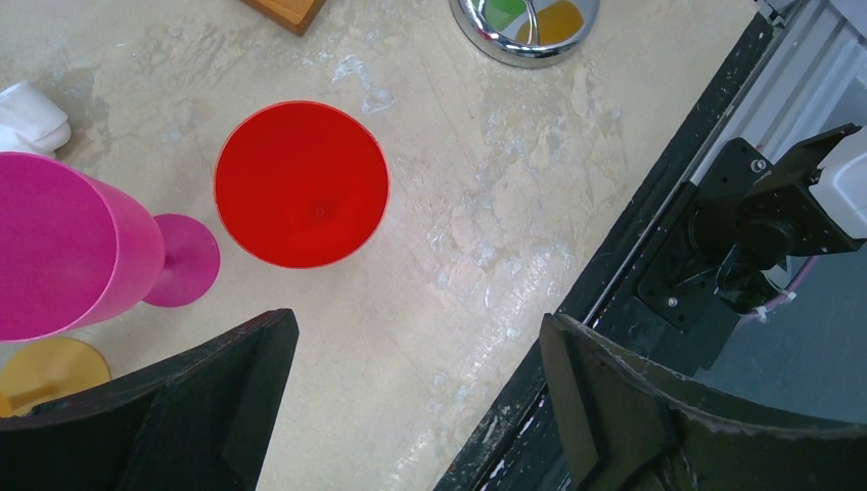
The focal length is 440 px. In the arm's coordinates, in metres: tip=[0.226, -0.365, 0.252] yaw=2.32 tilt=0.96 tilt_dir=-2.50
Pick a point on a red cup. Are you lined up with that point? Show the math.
Red cup: pixel (302, 171)
Going straight down, the gripper lands at: (386, 305)
Error right in the picture: about -0.060 m
Error up in the picture: about 0.086 m
Picture right, in the arm's axes = (cos(yaw), sin(yaw)) = (cos(2.32), sin(2.32)) = (-0.681, 0.732)
Picture up, in the arm's axes = (-sin(yaw), cos(yaw)) = (-0.732, -0.681)
Move = error right * picture right + error up * picture up = -0.060 * (-0.681, 0.732) + 0.086 * (-0.732, -0.681) = (-0.022, -0.102) m
Goal = tip + move = (0.226, -0.365) + (-0.022, -0.102) = (0.204, -0.467) m
Distance to move = sqrt((-0.022)^2 + (-0.102)^2) = 0.104 m
Lined up (within 0.02 m)? 0.104 >= 0.02, so no
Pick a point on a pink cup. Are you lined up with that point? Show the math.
Pink cup: pixel (94, 256)
Going straight down, the gripper lands at: (386, 305)
Error right in the picture: about -0.189 m
Error up in the picture: about 0.031 m
Picture right, in the arm's axes = (cos(yaw), sin(yaw)) = (cos(2.32), sin(2.32)) = (-0.681, 0.732)
Picture up, in the arm's axes = (-sin(yaw), cos(yaw)) = (-0.732, -0.681)
Move = error right * picture right + error up * picture up = -0.189 * (-0.681, 0.732) + 0.031 * (-0.732, -0.681) = (0.106, -0.159) m
Goal = tip + move = (0.226, -0.365) + (0.106, -0.159) = (0.332, -0.524) m
Distance to move = sqrt(0.106^2 + (-0.159)^2) = 0.191 m
Lined up (within 0.02 m)? 0.191 >= 0.02, so no
